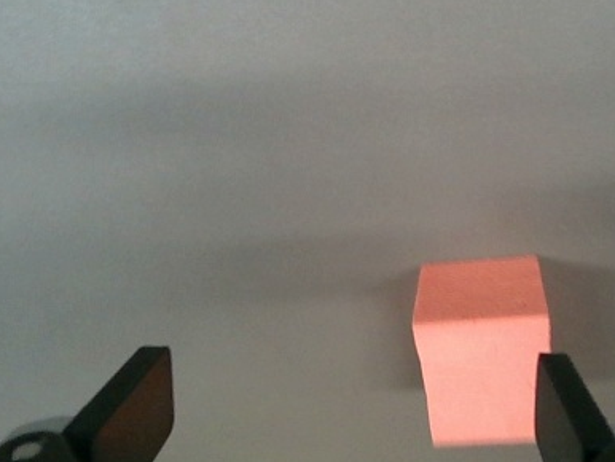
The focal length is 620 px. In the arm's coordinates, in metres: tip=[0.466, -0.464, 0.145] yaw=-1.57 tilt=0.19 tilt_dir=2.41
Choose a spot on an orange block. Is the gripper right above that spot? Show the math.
Orange block: at (481, 330)
Going straight down, the gripper lands at: (412, 209)
Offset right in the image ≈ 0.035 m
Offset up in the image ≈ -0.033 m
Image right, in the arm's axes = (cos(yaw), sin(yaw)) = (cos(-1.57), sin(-1.57)) = (0.001, -1.000)
Image up, in the arm's axes = (-sin(yaw), cos(yaw)) = (1.000, 0.001)
Move = offset right * image right + offset up * image up = 0.035 * (0.001, -1.000) + (-0.033) * (1.000, 0.001) = (-0.033, -0.035) m
Target = tip + move = (0.466, -0.464) + (-0.033, -0.035) = (0.433, -0.499) m
Length of the move = sqrt((-0.033)^2 + (-0.035)^2) = 0.048 m
Lined up (within 0.02 m)? 0.048 >= 0.02, so no
